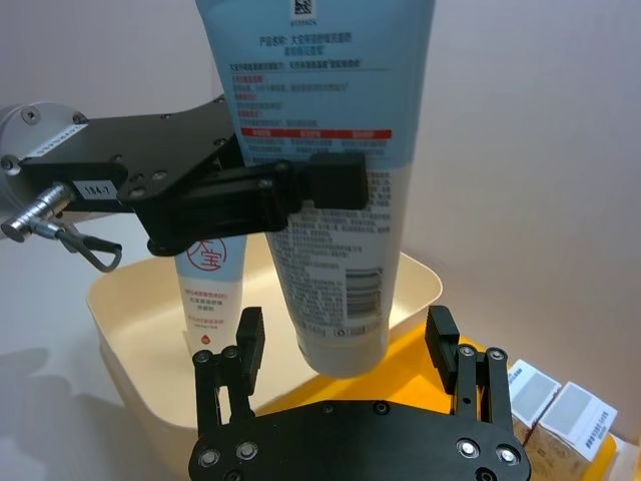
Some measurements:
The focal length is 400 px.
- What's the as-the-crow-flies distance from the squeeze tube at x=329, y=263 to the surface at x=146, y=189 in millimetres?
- A straight line from the squeeze tube at x=329, y=263 to the surface at x=146, y=189 would be 72 millimetres long.
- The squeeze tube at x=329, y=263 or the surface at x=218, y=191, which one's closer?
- The nearer to the camera, of the surface at x=218, y=191 and the squeeze tube at x=329, y=263, is the surface at x=218, y=191.
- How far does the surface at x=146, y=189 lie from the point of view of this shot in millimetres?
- Measured from the camera, the surface at x=146, y=189 is 127 millimetres away.
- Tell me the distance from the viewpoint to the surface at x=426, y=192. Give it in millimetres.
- The scene depth at the surface at x=426, y=192 is 483 millimetres.
